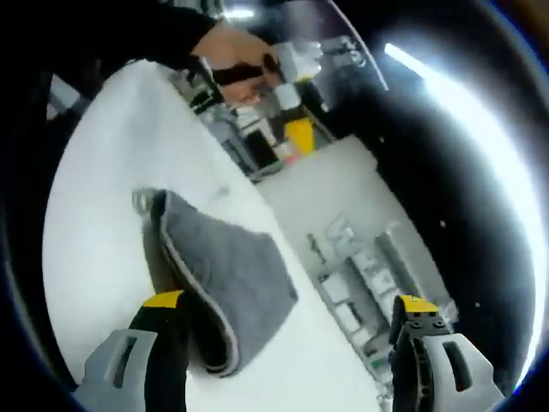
Query: Estimate the distance between the camera and pixel x=171, y=173.
1. 0.2 meters 2. 0.4 meters
Result: 1. 0.2 meters
Query: How far away from the viewer does pixel x=201, y=170 sit?
1. 0.4 meters 2. 0.6 meters
Result: 1. 0.4 meters
Query: Give me the range from the camera to pixel x=371, y=240.
1. 2.8 meters 2. 1.5 meters
Result: 1. 2.8 meters
Query: Could you estimate how far pixel x=301, y=185 is from the camera?
1. 3.6 meters 2. 30.0 meters 3. 7.3 meters 4. 14.8 meters
Result: 1. 3.6 meters
Query: Give me the direct distance from pixel x=301, y=185 to pixel x=171, y=173.
1. 1.9 meters 2. 3.4 meters 3. 6.0 meters 4. 1.1 meters
Result: 2. 3.4 meters
Query: Say whether pixel x=334, y=301 is located less than 1 meter from the camera that shot this.
1. No 2. Yes
Result: 1. No
